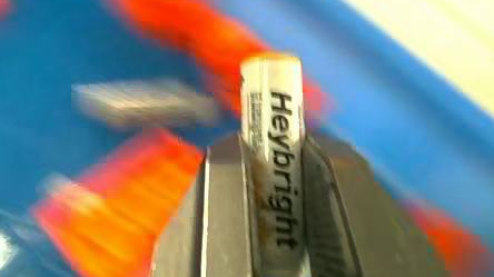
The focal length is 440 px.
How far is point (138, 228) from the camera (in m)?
0.154
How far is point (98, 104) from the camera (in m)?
0.190
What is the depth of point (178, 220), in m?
0.068
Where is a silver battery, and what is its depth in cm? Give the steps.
Location: (128, 104)
Opposite edges: (76, 104), (215, 102)
Span in the image = √((215 - 76)² + (104 - 102)²) = 139 px
Actual span ≈ 6.0 cm
Depth = focal length × actual span / span in the image = 440 × 6.0 / 139 = 19.0 cm
